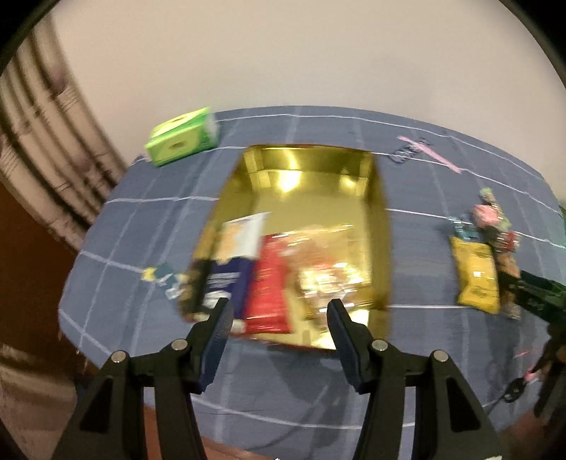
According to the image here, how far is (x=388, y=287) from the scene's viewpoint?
6.18 inches

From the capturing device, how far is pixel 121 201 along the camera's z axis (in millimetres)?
343

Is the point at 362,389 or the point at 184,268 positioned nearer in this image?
the point at 362,389

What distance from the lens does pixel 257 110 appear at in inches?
17.08

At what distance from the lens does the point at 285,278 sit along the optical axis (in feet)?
0.697

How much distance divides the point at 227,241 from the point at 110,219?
0.289m

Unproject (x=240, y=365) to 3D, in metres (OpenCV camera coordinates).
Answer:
(-0.037, 0.116, 0.182)

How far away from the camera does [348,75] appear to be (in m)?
0.338

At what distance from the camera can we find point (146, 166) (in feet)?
1.282

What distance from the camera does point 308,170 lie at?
29.8cm

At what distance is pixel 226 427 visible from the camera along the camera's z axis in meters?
0.148

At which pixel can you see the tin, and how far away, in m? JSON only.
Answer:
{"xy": [311, 170], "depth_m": 0.296}

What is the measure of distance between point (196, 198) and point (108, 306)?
21.0cm

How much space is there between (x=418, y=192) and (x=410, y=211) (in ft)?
0.143

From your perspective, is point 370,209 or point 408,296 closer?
point 408,296

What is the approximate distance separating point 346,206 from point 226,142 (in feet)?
0.857

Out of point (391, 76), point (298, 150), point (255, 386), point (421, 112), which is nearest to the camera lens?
point (255, 386)

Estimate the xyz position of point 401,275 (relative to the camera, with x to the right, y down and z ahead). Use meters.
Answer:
(0.133, 0.034, 0.208)
